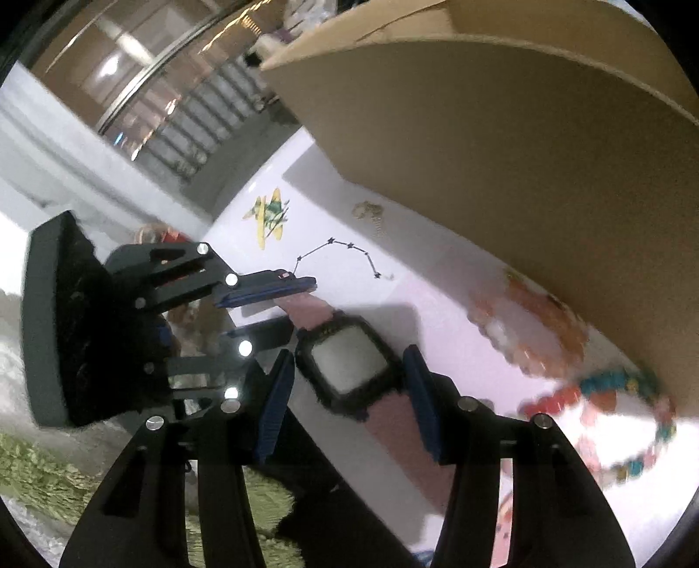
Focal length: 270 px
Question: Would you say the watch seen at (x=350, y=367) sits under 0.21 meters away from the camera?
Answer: Yes.

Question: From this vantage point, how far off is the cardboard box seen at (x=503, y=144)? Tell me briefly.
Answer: Somewhere near 0.061 meters.

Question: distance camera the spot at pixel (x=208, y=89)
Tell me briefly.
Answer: 1.580 meters from the camera.

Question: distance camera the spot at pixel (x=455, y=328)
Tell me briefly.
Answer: Approximately 0.119 meters.

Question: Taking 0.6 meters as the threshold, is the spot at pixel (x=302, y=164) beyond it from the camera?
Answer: No.

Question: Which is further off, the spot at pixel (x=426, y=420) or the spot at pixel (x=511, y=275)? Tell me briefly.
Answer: That's the spot at pixel (x=511, y=275).

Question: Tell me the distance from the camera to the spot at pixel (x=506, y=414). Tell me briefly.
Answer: 0.092 meters from the camera.

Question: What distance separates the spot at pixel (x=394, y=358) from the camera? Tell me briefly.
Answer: Approximately 0.108 meters.

